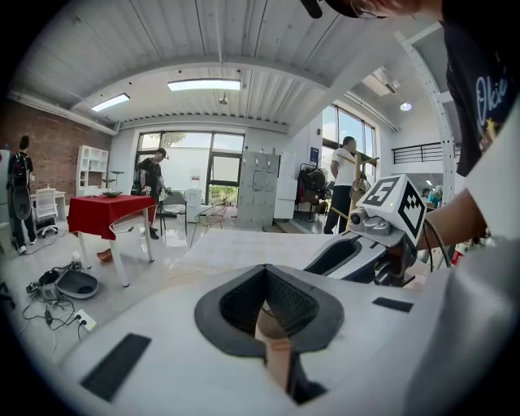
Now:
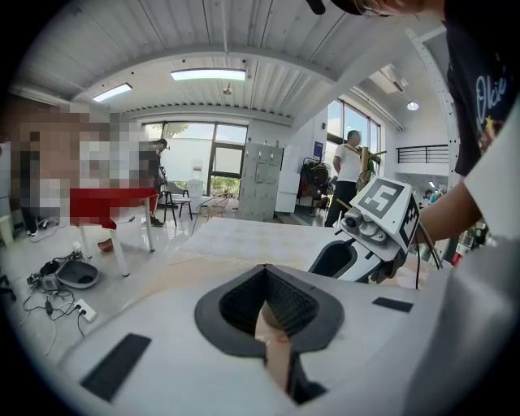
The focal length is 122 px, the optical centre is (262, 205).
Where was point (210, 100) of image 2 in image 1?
[207, 110]
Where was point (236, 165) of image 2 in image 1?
[234, 173]
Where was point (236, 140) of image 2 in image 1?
[233, 148]
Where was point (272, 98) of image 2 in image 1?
[267, 107]
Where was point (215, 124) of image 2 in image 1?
[212, 133]
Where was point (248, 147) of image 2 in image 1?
[245, 155]
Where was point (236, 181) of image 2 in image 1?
[234, 189]
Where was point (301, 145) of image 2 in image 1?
[297, 151]
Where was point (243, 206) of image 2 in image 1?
[241, 214]
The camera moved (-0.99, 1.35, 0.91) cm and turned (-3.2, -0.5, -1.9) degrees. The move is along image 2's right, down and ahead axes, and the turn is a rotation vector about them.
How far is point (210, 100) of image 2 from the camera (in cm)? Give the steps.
In image 1: (207, 110)
Lens distortion: too large to triangulate
Depth by eye ≈ 238.5 cm
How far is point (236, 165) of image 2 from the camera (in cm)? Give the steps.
In image 1: (234, 173)
Lens distortion: small
Corrected for the turn = (234, 173) rotated by (3.2, 0.5, 1.9) degrees = (236, 165)
Shift in x = 236 - 236 = 0 px, too small to triangulate
Depth by eye ≈ 344.4 cm
